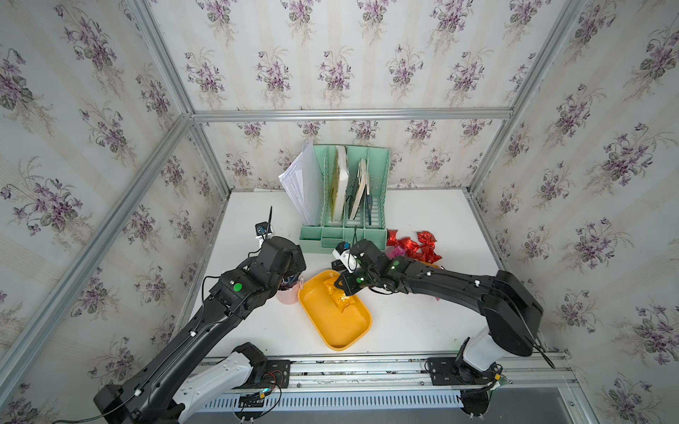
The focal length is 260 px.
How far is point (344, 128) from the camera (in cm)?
105.2
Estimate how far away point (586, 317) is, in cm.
71.9
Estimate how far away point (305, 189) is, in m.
0.95
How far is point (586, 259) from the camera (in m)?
0.72
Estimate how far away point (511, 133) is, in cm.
101.8
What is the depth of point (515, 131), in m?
1.00
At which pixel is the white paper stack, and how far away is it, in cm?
(302, 179), 92.0 cm
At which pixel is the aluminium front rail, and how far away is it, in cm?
(526, 369), 76.9 cm
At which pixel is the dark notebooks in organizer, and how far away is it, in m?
(360, 188), 0.977 m
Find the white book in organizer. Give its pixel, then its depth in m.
(341, 172), 0.909 m
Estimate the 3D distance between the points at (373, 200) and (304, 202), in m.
0.37
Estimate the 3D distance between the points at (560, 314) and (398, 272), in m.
0.61
